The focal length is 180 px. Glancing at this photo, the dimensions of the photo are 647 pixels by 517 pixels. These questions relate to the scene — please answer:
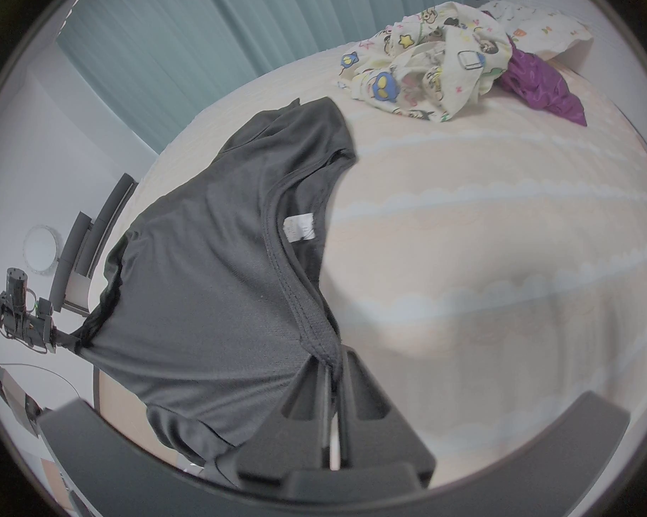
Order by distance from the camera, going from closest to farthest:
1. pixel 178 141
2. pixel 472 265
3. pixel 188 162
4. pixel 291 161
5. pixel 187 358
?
pixel 472 265 < pixel 187 358 < pixel 291 161 < pixel 188 162 < pixel 178 141

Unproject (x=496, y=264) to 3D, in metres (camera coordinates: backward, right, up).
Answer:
(-0.088, 0.109, -0.005)

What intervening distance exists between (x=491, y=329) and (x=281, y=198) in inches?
6.88

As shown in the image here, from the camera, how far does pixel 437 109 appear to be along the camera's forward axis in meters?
0.149

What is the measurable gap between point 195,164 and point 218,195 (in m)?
0.280

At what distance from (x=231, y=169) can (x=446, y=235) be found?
0.241m

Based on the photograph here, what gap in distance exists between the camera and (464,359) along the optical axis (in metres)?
0.077

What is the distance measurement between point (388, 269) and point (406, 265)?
0.038 ft

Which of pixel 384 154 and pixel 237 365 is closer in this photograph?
pixel 237 365

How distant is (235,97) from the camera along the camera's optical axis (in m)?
0.641

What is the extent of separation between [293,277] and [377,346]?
0.064 meters

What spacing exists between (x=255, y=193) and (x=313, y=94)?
0.905 ft

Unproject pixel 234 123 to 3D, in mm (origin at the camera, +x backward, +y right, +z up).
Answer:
(-373, -227, 338)

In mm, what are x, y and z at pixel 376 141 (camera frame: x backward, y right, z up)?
(-165, 54, 120)

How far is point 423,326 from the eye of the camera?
0.305 feet

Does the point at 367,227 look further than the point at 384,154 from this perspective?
No

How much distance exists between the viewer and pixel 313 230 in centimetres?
14.3

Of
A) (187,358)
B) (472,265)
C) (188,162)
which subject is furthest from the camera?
(188,162)

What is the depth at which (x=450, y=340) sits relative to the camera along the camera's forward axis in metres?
0.084

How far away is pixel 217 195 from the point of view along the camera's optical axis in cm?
19.0

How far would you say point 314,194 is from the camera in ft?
0.514

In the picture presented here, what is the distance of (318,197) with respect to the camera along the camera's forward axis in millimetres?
154

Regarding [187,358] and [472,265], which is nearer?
[472,265]
